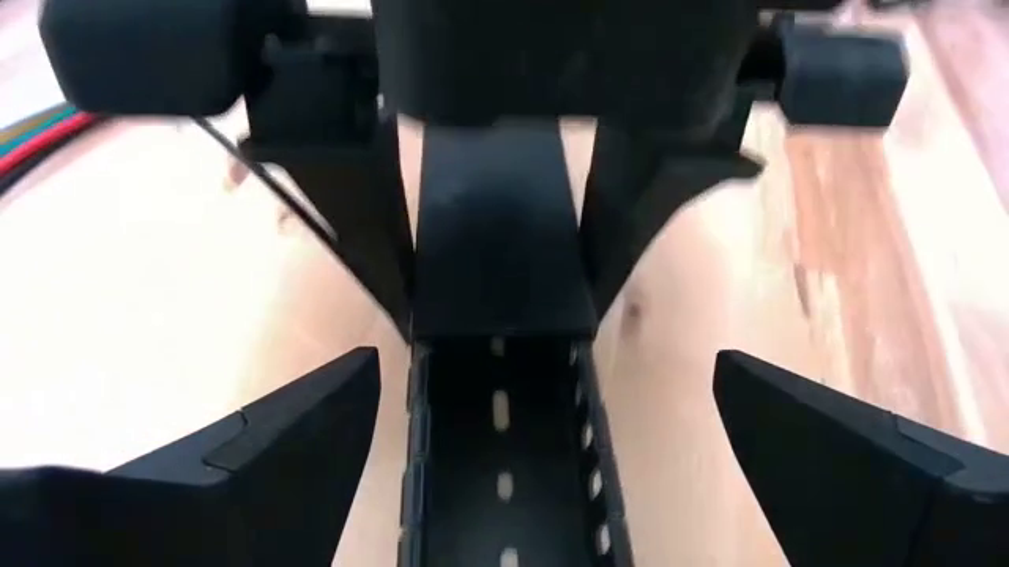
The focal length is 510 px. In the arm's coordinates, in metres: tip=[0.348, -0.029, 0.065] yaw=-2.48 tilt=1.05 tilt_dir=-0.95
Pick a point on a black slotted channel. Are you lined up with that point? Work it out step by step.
Black slotted channel: at (503, 426)
Spot straight below the gripper: (535, 447)
Offset right in the image ~ -0.009 m
Offset up in the image ~ 0.006 m
Image right, in the arm's axes = (cos(yaw), sin(yaw)) = (cos(-2.48), sin(-2.48)) = (-0.789, -0.614)
Image up, in the arm's axes = (-sin(yaw), cos(yaw)) = (0.614, -0.789)
Move = offset right * image right + offset up * image up = -0.009 * (-0.789, -0.614) + 0.006 * (0.614, -0.789) = (0.011, 0.001) m
New position = tip + move = (0.348, -0.029) + (0.011, 0.001) = (0.359, -0.028) m
Length of the move = sqrt(0.011**2 + 0.001**2) = 0.011 m
Lined up (within 0.02 m)? 0.011 < 0.02, so yes
